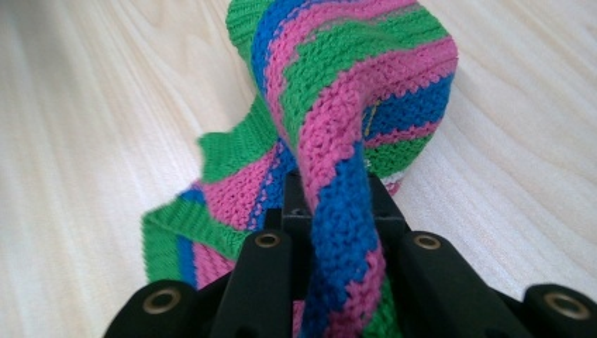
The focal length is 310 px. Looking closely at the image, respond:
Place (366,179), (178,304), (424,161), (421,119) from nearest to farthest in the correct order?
(178,304), (366,179), (421,119), (424,161)

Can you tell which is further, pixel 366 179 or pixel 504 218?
pixel 504 218

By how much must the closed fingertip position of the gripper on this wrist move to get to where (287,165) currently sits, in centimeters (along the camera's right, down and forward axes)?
(-1.3, -0.8, 1.2)

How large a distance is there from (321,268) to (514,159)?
0.118 m

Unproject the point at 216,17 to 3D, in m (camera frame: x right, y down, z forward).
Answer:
(-0.050, -0.092, 0.185)

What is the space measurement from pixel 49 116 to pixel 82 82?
2.8 cm

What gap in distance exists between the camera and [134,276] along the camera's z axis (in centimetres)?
14.9

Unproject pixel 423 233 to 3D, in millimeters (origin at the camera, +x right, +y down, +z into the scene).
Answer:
(31, 16, 75)

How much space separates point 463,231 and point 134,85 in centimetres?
19.2

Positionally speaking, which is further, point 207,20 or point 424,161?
point 207,20

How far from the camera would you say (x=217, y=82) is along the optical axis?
6.79 inches

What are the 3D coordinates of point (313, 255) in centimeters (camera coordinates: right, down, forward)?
(0.4, 2.1, 7.6)

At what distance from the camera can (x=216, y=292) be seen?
0.224ft

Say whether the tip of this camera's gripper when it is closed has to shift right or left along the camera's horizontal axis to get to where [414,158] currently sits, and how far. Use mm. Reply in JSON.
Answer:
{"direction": "right", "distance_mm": 42}

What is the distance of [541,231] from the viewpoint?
129 millimetres

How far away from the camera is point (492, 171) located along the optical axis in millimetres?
138

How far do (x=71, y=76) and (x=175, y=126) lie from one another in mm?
84

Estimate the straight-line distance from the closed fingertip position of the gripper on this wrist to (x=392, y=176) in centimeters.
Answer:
3.2

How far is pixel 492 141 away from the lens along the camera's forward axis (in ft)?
0.466

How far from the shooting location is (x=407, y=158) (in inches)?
4.84

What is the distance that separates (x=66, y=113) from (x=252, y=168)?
0.131 m

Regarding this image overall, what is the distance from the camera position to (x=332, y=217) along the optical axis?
72 millimetres

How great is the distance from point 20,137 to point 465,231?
249 millimetres

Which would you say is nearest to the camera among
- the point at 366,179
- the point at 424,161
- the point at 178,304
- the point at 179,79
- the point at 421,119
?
the point at 178,304

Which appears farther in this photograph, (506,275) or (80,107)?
(80,107)

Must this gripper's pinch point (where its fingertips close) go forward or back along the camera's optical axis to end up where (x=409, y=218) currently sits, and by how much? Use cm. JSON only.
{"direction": "forward", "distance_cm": 2.6}

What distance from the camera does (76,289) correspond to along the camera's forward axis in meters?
0.152
